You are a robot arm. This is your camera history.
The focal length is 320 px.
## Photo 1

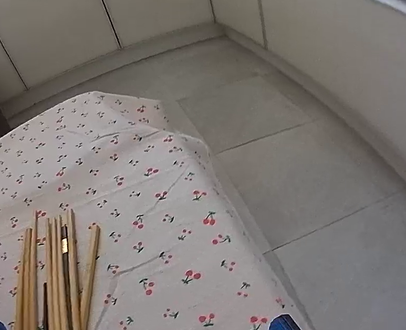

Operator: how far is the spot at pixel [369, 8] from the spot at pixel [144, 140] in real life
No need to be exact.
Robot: 20 inches
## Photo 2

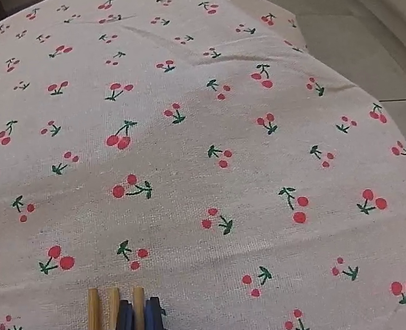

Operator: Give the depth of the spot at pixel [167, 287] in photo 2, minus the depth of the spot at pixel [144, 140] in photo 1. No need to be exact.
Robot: -12 inches
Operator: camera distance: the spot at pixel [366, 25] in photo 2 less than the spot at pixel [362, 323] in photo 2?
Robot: no
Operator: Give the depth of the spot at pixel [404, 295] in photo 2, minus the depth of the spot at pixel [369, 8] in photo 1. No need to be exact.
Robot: -16 inches
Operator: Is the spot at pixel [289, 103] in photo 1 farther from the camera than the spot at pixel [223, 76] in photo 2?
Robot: yes
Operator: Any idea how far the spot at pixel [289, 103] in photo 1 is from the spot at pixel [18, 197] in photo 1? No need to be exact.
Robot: 30 inches
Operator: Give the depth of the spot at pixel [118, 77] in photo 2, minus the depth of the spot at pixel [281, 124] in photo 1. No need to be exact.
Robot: -26 inches
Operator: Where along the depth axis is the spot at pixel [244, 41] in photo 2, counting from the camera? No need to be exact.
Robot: 8 inches
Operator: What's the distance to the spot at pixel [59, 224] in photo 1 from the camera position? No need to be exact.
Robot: 14 inches
